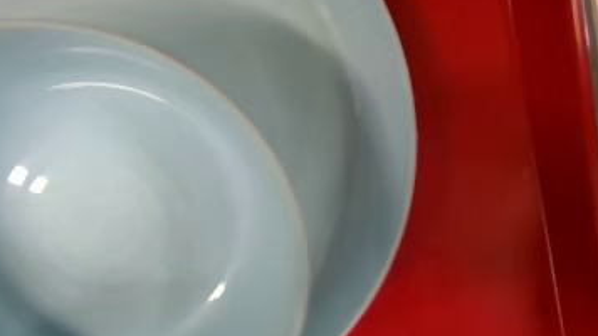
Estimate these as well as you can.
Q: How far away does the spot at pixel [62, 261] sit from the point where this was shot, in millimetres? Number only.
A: 177
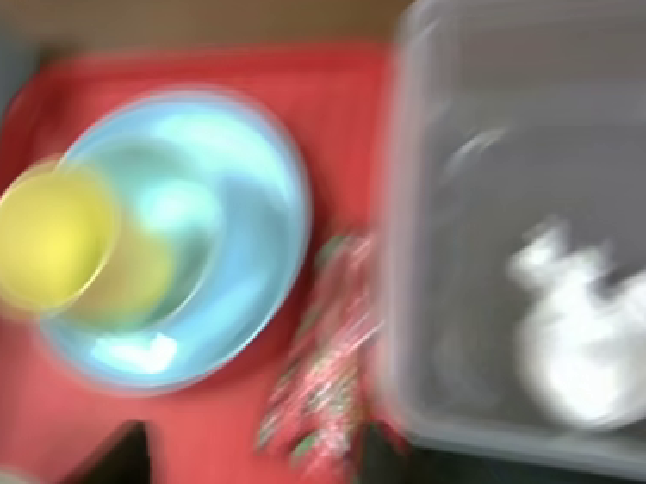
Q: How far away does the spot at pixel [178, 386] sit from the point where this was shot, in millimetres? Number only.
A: 316
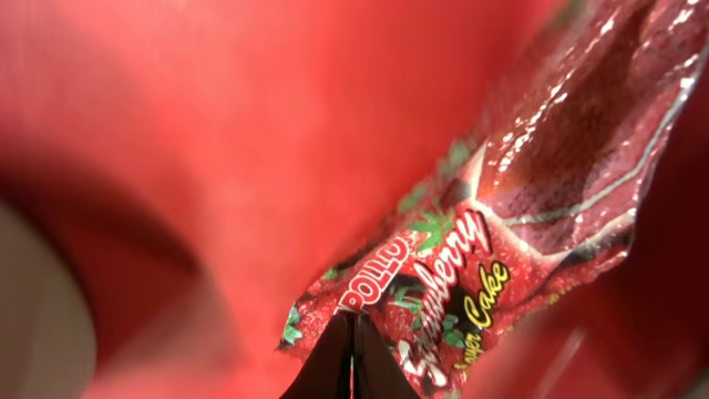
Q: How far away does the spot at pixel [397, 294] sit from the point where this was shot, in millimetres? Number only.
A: 94
